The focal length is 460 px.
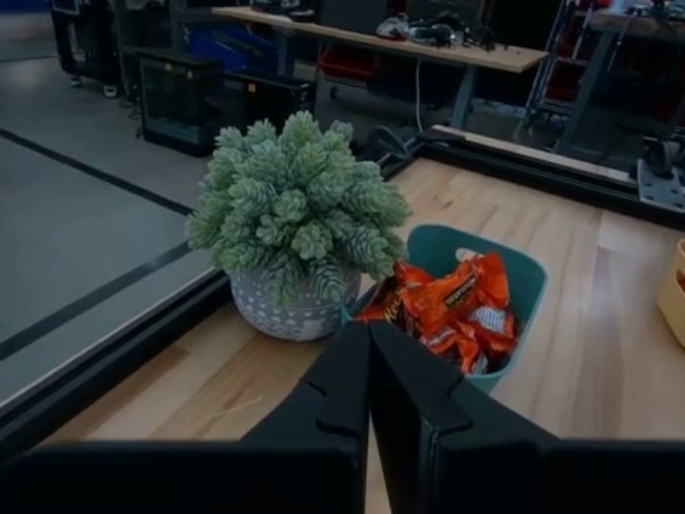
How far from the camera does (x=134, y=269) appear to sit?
174.4cm

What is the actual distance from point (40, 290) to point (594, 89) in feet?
8.295

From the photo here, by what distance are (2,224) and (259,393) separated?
214.6 cm

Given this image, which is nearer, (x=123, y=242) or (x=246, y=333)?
(x=246, y=333)

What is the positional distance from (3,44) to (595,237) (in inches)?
210.59

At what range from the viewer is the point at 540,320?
1.282ft

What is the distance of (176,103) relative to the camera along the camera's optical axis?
2.720m

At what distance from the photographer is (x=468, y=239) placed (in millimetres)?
372

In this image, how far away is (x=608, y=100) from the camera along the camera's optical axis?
9.836 feet

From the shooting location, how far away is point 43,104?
320.8cm

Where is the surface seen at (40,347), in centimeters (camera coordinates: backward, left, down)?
(-135.0, 92.1, 27.7)

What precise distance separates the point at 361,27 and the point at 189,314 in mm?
2448

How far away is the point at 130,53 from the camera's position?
3266 millimetres

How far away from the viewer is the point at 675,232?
57.1 centimetres

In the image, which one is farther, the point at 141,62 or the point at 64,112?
the point at 64,112

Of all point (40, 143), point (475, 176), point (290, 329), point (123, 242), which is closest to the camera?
point (290, 329)

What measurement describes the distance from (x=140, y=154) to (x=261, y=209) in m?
2.760

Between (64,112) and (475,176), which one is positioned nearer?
(475,176)

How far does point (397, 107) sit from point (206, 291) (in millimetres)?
3698

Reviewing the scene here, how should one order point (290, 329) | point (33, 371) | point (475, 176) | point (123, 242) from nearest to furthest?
point (290, 329), point (475, 176), point (33, 371), point (123, 242)

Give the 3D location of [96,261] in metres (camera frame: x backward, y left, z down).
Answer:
(-1.750, 0.963, 0.020)

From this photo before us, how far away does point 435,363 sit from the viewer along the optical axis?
0.265 feet

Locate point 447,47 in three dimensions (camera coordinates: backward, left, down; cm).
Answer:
(-232.2, -51.6, -103.6)
